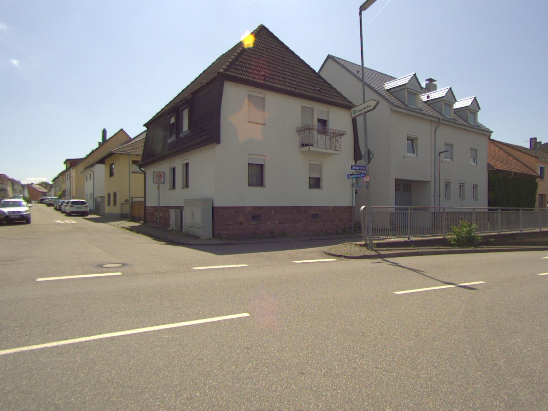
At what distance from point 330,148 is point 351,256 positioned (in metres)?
8.48

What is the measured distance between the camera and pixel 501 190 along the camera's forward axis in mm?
31002

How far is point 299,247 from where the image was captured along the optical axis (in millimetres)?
12072

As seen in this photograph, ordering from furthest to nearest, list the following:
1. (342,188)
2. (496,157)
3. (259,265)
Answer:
(496,157)
(342,188)
(259,265)

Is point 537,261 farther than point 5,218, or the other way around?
point 5,218

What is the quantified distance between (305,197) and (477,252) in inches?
315

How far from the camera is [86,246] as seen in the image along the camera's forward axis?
11.2 metres

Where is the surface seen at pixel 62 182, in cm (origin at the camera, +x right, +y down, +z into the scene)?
(-4349, -457, 6877)

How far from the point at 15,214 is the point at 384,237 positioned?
23.4 m

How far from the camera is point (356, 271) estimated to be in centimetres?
780

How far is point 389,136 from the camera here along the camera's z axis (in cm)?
2182

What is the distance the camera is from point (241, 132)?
15374 millimetres

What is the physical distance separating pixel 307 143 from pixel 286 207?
126 inches

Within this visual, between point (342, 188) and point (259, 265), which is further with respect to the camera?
point (342, 188)

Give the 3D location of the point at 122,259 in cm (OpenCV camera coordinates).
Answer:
(-394, 135, 869)

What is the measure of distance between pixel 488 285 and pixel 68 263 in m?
9.26

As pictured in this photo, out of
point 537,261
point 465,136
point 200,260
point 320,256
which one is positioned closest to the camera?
point 200,260

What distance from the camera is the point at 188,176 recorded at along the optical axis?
54.8 feet

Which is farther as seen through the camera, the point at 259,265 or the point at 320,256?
the point at 320,256

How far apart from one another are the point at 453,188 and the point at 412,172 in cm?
554

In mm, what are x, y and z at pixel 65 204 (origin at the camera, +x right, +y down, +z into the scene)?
(-21123, -39, 33921)

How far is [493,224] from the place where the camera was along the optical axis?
1762 centimetres

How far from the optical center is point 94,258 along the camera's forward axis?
8.63 metres
